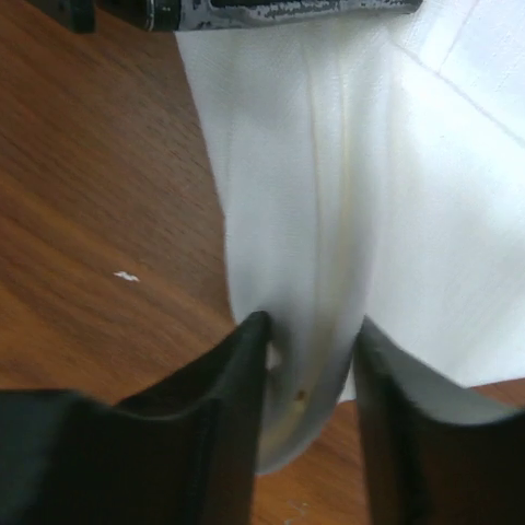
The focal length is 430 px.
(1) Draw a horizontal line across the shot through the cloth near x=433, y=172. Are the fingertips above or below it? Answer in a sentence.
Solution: In the shot, the fingertips are below the cloth near x=433, y=172.
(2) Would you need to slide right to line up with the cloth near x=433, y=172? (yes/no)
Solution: yes
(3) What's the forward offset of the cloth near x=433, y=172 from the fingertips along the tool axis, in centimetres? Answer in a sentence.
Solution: The remaining forward travel before the fingers are even with the cloth near x=433, y=172 is 3.5 centimetres.
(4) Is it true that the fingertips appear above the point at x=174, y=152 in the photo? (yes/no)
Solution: No.
